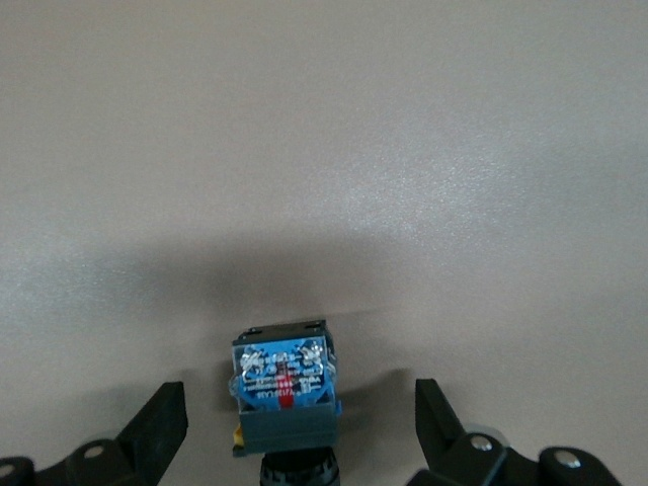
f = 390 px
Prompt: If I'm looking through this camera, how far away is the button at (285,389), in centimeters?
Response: 13.5

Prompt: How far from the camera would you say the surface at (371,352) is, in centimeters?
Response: 16.0

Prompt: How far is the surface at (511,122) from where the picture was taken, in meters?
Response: 0.157

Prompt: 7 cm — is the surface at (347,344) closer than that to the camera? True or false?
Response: False.

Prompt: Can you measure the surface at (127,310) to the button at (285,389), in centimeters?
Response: 7.7

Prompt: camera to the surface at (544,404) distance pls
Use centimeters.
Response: 15.9

